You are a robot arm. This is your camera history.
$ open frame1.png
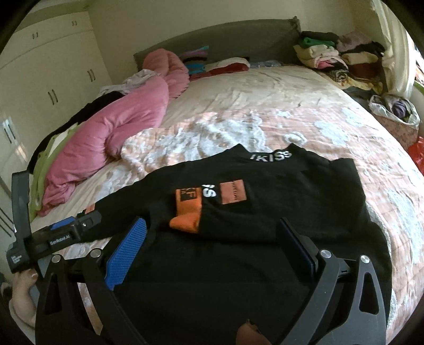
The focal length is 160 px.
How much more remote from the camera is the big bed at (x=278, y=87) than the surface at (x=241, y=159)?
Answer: 15.5 inches.
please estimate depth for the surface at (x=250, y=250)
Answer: 8.0 inches.
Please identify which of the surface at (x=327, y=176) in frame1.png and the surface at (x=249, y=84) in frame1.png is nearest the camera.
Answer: The surface at (x=327, y=176) in frame1.png.
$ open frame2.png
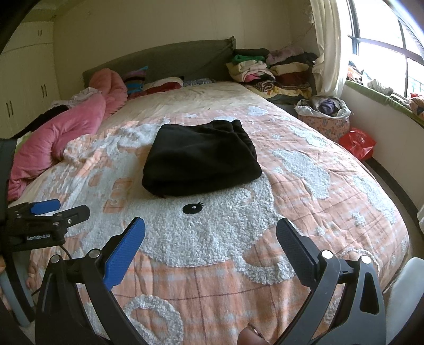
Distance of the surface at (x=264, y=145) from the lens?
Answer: 15.5 inches.
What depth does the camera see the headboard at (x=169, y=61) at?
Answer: 62.7 inches.
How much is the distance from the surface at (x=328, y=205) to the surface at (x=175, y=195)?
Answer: 10.3 inches.
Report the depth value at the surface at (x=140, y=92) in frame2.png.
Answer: 60.1 inches.
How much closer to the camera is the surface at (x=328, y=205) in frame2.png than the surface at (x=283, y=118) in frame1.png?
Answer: 9.8 inches.
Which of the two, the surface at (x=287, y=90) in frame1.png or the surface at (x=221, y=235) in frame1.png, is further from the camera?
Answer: The surface at (x=287, y=90) in frame1.png.
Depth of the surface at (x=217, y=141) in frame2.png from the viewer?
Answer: 11.3 inches.
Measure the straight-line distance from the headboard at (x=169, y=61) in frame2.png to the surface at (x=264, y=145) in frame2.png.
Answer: 74.1 inches.
